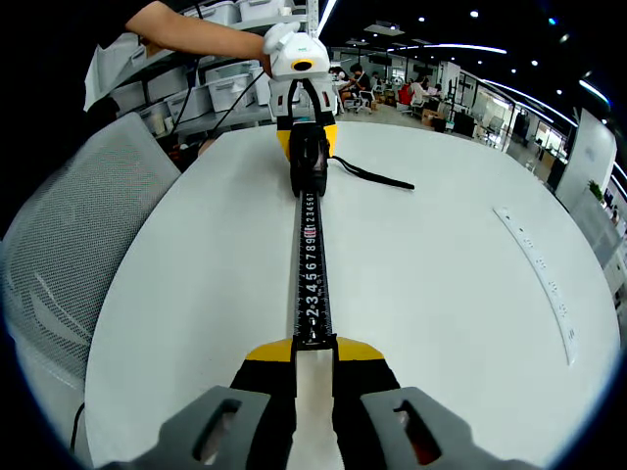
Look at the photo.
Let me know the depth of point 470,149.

0.488 meters

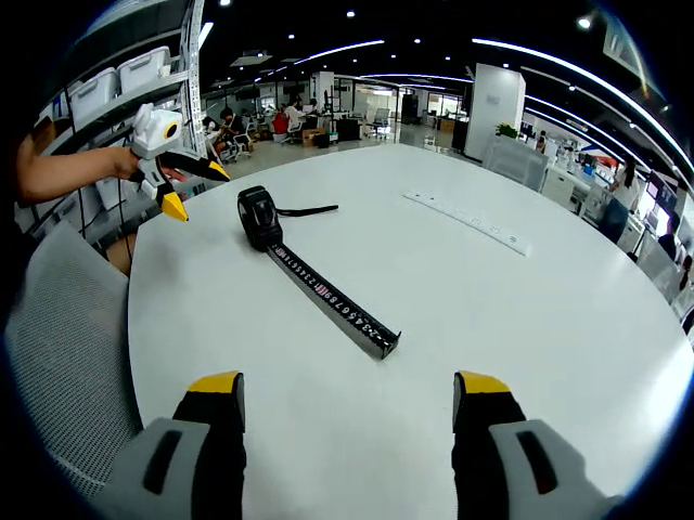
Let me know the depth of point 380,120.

4.909 meters

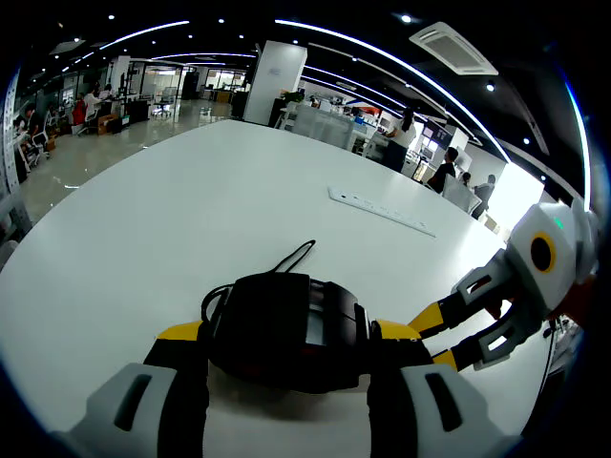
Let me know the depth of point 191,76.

4.036 meters

